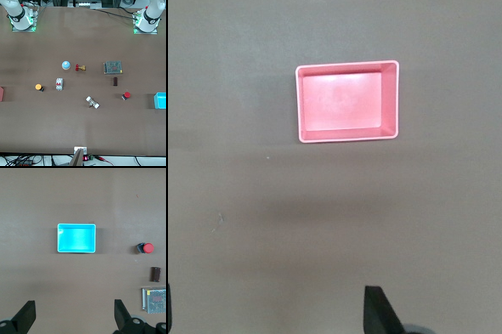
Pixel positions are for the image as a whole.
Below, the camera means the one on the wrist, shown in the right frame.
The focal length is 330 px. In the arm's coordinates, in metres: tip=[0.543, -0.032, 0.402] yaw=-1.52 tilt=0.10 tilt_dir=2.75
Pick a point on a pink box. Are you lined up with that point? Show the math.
Pink box: at (348, 102)
Going straight down, the gripper lands at: (293, 160)
Offset right in the picture ≈ 0.091 m
Offset up in the picture ≈ 0.097 m
Picture right, in the arm's axes = (cos(yaw), sin(yaw)) = (cos(-1.52), sin(-1.52)) = (0.051, -0.999)
Picture up, in the arm's axes = (-sin(yaw), cos(yaw)) = (0.999, 0.051)
Move = offset right × picture right + offset up × picture up = 0.091 × (0.051, -0.999) + 0.097 × (0.999, 0.051) = (0.102, -0.086) m
Target = tip + move = (0.543, -0.032) + (0.102, -0.086) = (0.645, -0.118) m
Length of the move = √(0.102² + (-0.086)²) = 0.133 m
Lined up (within 0.02 m)? 0.133 ≥ 0.02, so no
